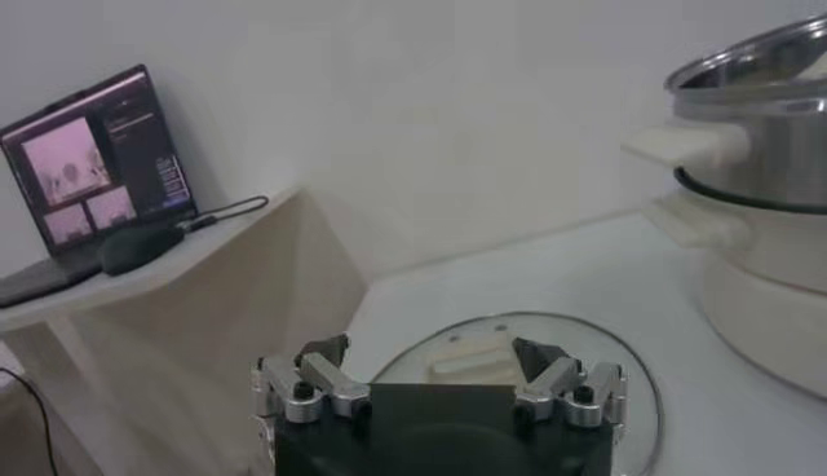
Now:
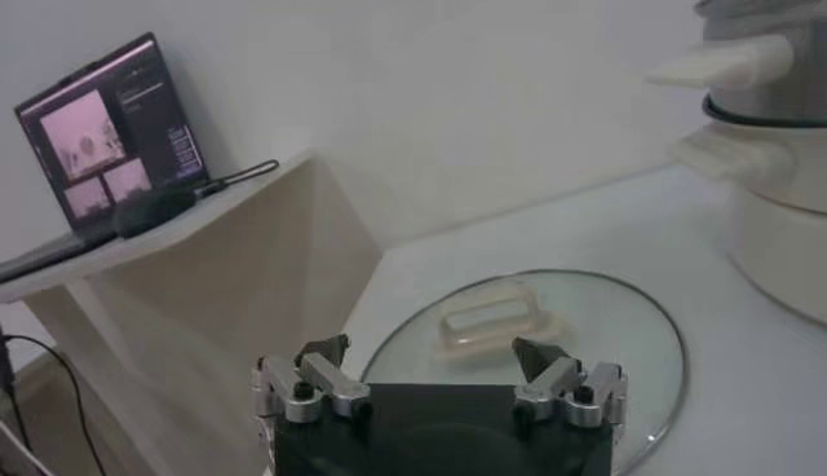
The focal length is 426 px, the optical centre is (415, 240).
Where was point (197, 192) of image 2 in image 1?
[185, 225]
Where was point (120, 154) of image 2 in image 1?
[105, 181]
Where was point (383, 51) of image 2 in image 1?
[373, 91]
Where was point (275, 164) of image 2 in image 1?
[265, 201]
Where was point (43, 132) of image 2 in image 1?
[25, 157]
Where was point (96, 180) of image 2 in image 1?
[78, 206]
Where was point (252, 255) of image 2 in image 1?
[236, 284]
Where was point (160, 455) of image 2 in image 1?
out of view
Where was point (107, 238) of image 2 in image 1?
[92, 273]
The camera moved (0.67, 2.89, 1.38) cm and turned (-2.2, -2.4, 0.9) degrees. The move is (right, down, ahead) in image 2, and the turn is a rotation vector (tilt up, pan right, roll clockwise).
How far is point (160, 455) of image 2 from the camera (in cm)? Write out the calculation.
In image 1: out of view, so can't triangulate
Depth by eye ~ 88.9 cm
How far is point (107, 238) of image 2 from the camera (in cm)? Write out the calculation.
In image 1: (92, 273)
Lens distortion: small
With the camera's turn undone = (92, 273) rotated by (2.2, 2.4, -0.9) degrees = (120, 261)
Parallax in y = 261 - 238 = 23 px
Pixels from centre = 261 - 240 = 21 px
Depth = (focal length * move down - pixels from centre * move ahead) / parallax = (426 * 2.89 - 21 * 1.38) / 23 = (1231.14 - 28.98) / 23 = 1202.16 / 23 = 52.3 cm
